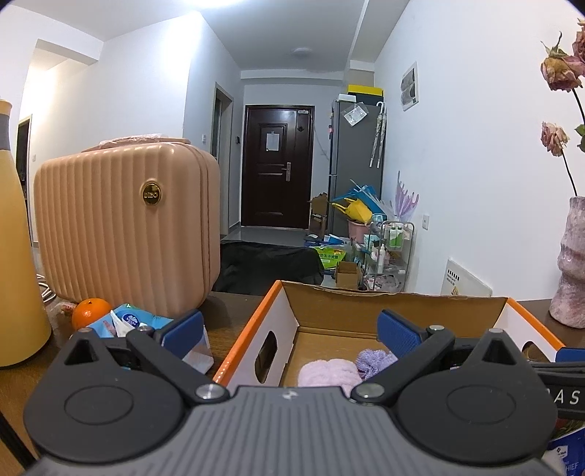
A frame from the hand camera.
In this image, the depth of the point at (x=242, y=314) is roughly 38.8 cm.
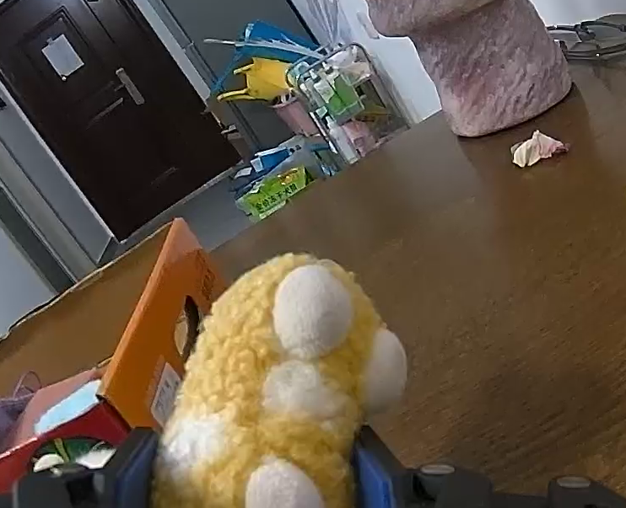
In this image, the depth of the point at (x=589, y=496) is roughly 8.3 cm.
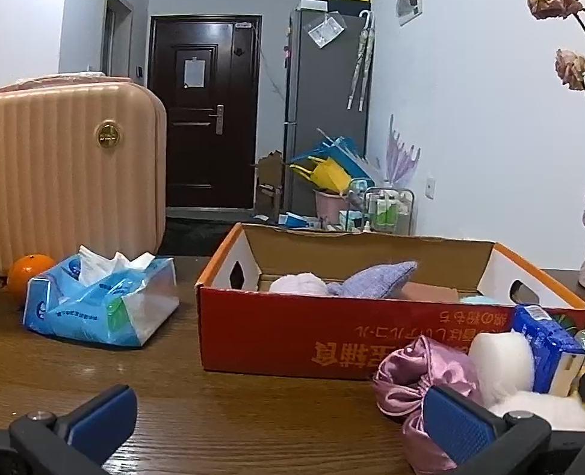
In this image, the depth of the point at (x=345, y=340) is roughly 32.9 cm.
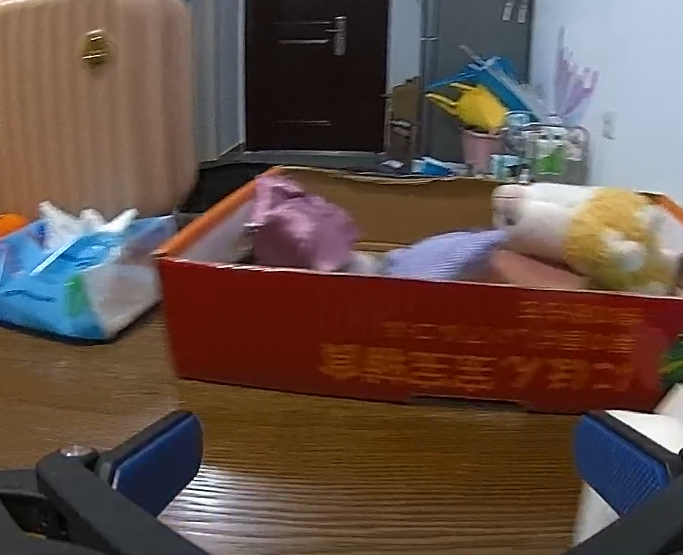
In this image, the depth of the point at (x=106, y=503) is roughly 7.8 cm.
